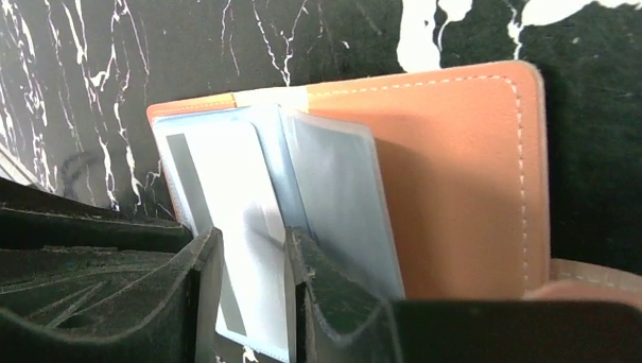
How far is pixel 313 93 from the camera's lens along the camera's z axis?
0.131 meters

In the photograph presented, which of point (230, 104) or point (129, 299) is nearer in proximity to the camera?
point (129, 299)

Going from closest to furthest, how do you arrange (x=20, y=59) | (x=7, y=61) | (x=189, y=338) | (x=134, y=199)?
(x=189, y=338)
(x=134, y=199)
(x=20, y=59)
(x=7, y=61)

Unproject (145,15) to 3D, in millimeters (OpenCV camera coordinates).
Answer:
(-73, -69, 184)

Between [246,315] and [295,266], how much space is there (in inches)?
3.00

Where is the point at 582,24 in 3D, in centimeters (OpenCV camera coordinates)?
(4.6, -2.8, 8.7)

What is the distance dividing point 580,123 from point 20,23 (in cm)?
34.1

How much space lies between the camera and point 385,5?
0.365ft

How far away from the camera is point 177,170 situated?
0.188m

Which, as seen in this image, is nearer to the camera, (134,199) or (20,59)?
(134,199)

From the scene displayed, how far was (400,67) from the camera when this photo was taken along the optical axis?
0.114m

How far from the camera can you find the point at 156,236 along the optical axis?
175mm

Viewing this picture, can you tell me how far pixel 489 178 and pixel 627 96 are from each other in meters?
0.029

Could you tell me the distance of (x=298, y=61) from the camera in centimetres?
13.5

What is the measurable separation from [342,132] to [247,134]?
1.66 inches

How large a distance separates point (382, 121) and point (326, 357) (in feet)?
0.221

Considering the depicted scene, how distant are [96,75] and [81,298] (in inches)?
5.73

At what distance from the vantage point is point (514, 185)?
10.1cm

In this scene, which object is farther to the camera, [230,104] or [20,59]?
[20,59]

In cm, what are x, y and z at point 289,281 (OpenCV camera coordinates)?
(-1.0, 3.0, 13.8)

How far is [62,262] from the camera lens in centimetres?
14.2

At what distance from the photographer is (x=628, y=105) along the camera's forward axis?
8.6cm

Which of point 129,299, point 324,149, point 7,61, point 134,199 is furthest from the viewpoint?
point 7,61
